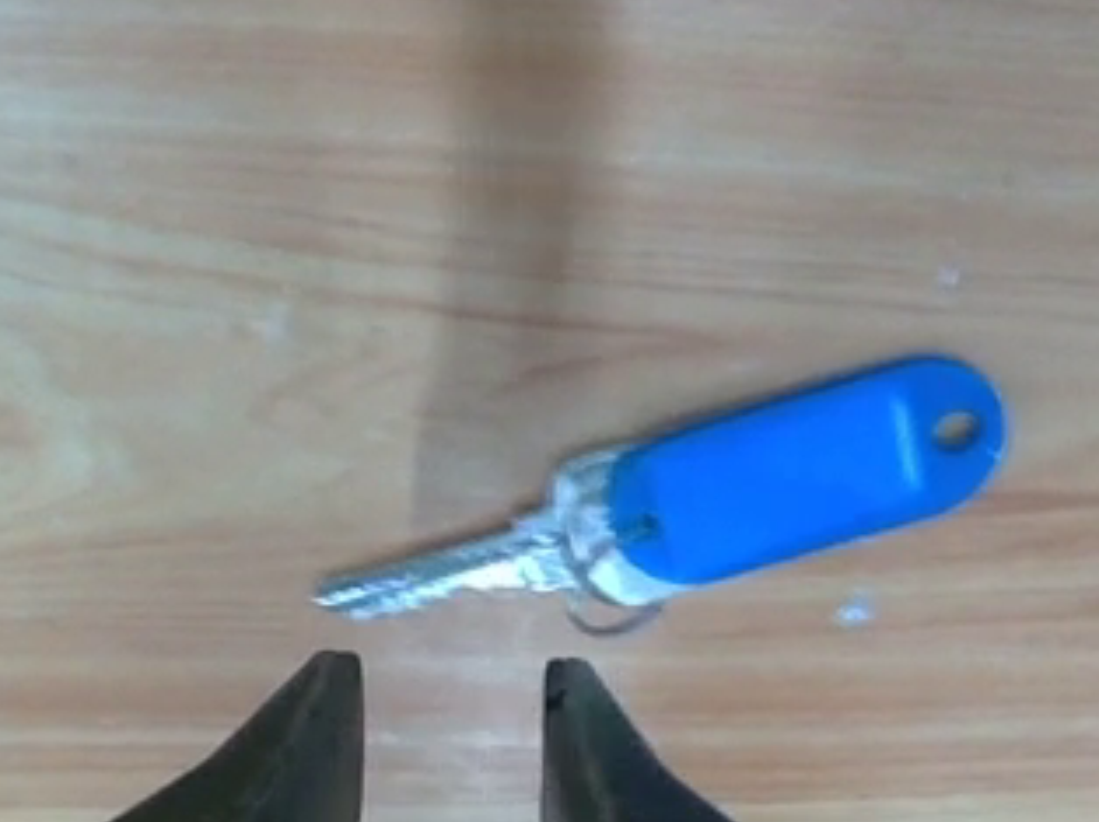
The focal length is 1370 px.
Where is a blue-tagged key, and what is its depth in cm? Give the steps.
Location: (824, 466)
Opposite edges: (350, 614), (1002, 411)
Size in the image = sqrt((1002 - 350)^2 + (614 - 411)^2) = 683 px
Actual size ≈ 8.6 cm
Distance = focal length * actual size / size in the image = 1370 * 8.6 / 683 = 17.3 cm
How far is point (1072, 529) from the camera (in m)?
0.178
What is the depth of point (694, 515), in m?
0.167
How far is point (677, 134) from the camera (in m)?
0.141
